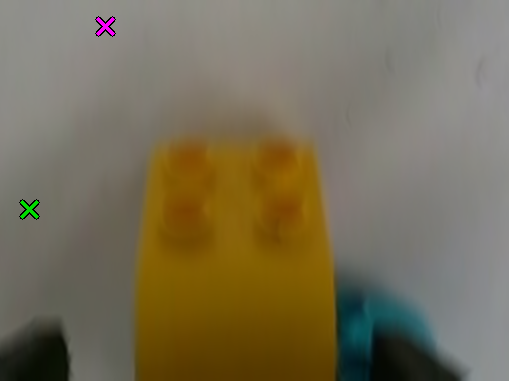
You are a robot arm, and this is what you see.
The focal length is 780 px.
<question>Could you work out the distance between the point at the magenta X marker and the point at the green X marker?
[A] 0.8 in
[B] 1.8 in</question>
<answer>B</answer>
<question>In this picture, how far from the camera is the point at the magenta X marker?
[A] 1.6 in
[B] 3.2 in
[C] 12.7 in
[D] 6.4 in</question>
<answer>D</answer>
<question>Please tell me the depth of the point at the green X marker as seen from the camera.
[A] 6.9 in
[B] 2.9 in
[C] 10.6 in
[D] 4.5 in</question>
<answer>A</answer>
